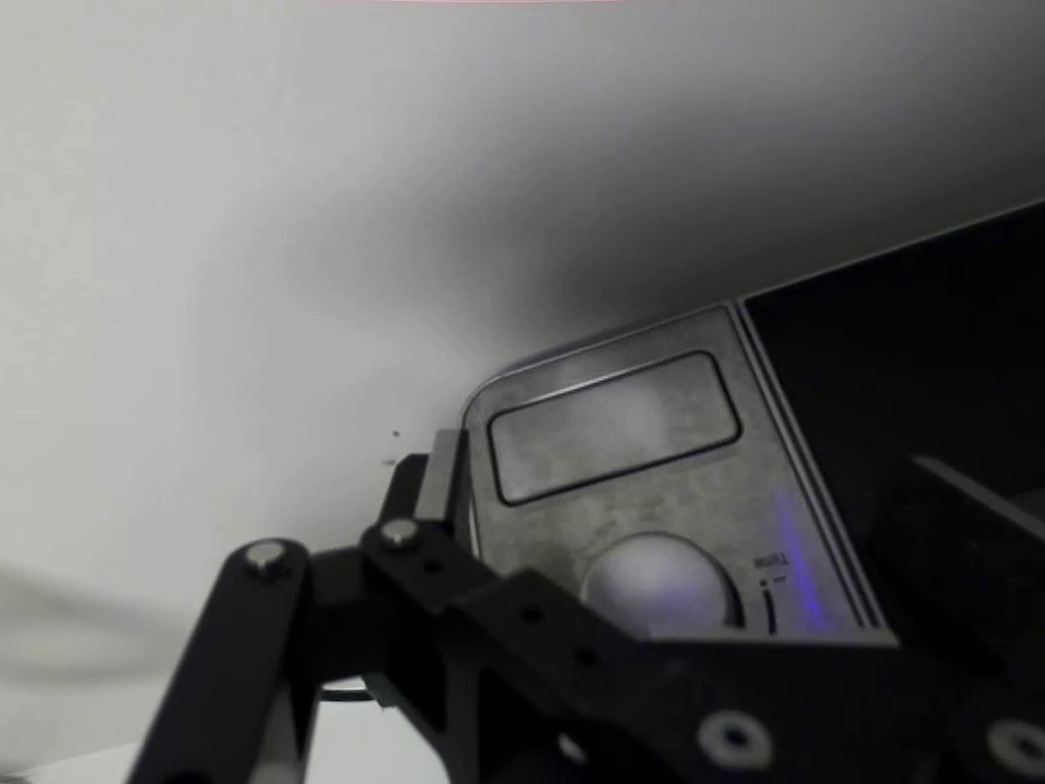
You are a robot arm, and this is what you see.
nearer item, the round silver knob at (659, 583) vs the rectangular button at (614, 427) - the round silver knob
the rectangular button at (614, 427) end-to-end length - 5.9 centimeters
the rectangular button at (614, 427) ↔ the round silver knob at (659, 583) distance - 4.5 centimeters
